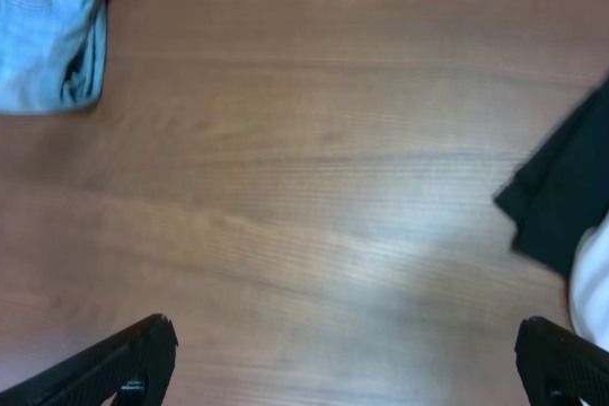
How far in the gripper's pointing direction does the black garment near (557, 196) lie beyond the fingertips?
around 28 cm
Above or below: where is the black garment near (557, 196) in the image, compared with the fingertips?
above
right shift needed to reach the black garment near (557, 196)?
yes
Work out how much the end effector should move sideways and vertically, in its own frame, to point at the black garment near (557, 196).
right: 22 cm / down: 8 cm
